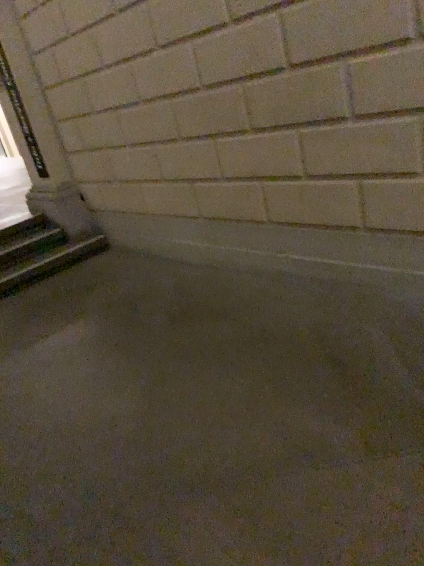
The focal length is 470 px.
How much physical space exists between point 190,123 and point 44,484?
7.27 ft

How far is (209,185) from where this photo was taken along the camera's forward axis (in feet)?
10.3

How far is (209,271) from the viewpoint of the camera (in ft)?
10.9

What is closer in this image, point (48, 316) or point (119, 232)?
point (48, 316)

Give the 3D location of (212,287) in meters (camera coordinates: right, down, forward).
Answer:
(0.01, 0.07, 3.09)

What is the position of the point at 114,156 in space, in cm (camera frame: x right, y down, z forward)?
(-78, -98, 382)

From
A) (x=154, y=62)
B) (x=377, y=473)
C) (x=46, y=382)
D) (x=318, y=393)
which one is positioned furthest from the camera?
(x=154, y=62)

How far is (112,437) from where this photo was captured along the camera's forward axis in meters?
1.96

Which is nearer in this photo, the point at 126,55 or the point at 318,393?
the point at 318,393

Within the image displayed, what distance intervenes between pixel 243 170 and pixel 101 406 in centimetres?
160

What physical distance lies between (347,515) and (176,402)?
2.93 ft

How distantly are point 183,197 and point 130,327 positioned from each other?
109cm

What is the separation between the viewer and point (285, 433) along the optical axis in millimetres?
1752

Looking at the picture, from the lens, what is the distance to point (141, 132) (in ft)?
11.2

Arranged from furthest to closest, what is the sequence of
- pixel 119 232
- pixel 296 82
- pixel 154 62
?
pixel 119 232 → pixel 154 62 → pixel 296 82

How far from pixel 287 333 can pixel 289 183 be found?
87cm

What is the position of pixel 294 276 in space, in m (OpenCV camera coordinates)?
(0.52, 0.00, 2.94)

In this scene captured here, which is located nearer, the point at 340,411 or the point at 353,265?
the point at 340,411

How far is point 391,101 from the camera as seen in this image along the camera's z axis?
205 centimetres

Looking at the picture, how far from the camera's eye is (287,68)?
233cm

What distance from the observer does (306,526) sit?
1.39 meters

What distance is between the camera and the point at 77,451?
6.35 ft

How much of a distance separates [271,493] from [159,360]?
106 centimetres
